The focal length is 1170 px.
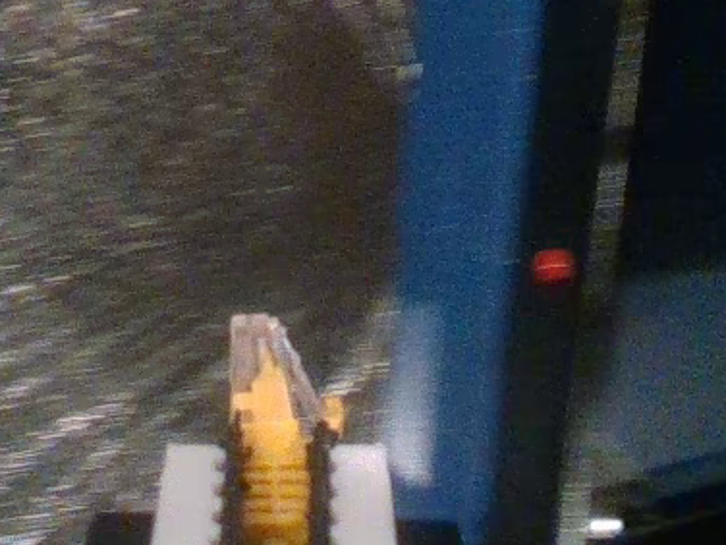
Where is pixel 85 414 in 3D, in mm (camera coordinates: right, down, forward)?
(-76, 39, 321)

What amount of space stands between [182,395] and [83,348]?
3.6 centimetres

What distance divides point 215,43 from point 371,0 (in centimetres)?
5.1

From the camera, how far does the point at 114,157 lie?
0.306 metres

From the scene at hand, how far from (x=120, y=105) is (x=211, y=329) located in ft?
0.238

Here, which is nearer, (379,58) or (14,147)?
(14,147)

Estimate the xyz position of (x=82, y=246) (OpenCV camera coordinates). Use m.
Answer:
(-0.074, -0.007, 0.307)

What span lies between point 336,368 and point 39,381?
3.84 inches

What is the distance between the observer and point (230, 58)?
0.317m

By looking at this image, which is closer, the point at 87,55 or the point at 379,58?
the point at 87,55

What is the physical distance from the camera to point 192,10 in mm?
306

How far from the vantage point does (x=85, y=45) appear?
293 millimetres

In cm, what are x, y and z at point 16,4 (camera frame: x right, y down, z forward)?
(-8.4, -6.5, 28.0)

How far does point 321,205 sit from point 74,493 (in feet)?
0.354

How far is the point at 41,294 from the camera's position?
304mm

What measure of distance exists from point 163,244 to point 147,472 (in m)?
0.068

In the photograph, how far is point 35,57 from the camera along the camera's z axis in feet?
0.939

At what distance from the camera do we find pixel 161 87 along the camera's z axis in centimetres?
30.8

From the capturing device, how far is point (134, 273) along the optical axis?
0.318 m

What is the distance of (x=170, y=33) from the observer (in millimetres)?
305
